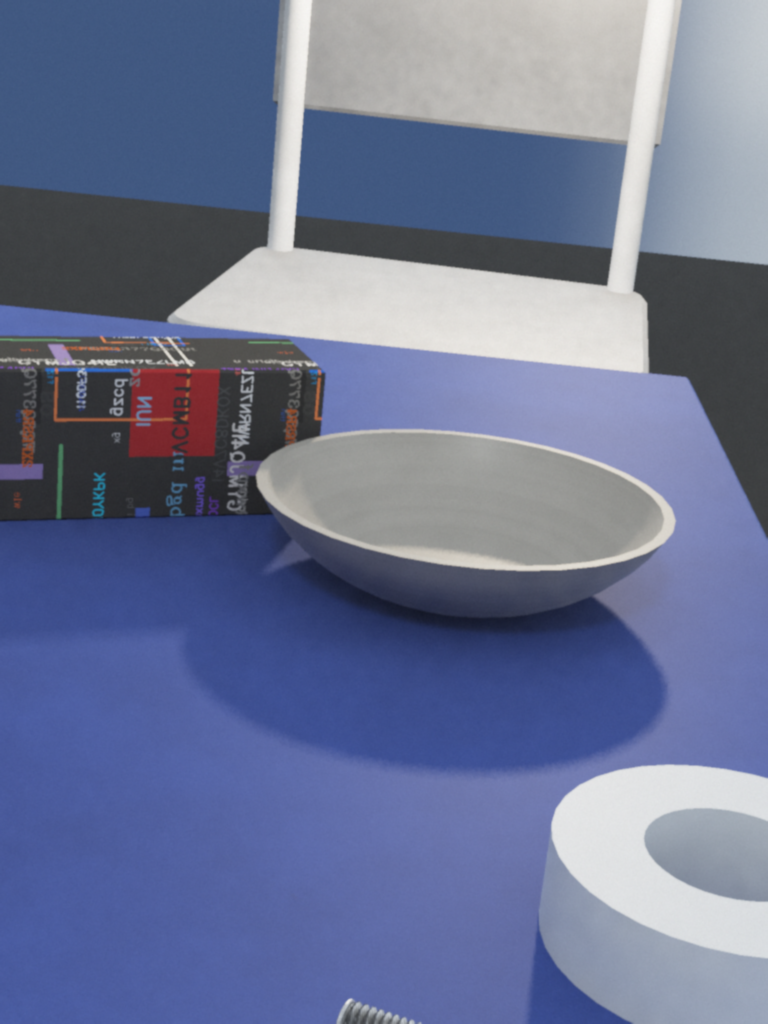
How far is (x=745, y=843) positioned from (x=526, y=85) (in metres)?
1.535

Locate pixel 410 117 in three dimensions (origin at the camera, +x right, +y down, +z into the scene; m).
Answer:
(0.029, -0.425, 1.790)

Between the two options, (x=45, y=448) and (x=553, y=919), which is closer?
(x=553, y=919)

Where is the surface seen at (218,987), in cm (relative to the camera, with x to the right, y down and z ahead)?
(-2.8, 8.0, 28.0)

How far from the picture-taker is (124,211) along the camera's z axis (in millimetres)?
4601

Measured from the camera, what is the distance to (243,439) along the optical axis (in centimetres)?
49.1

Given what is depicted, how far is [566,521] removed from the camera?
0.490 meters

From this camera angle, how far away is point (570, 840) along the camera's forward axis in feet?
0.982

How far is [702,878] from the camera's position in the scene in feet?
1.053

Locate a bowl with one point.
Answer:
[463, 519]

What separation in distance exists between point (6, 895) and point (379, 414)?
342 millimetres

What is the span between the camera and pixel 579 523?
48.7 cm

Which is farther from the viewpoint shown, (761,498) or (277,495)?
(761,498)

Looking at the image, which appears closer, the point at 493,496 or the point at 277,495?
the point at 277,495

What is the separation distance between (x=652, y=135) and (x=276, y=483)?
4.532ft

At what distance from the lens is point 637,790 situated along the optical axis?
32.0cm

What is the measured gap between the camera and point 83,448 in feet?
1.561

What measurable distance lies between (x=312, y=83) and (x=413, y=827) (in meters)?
1.550
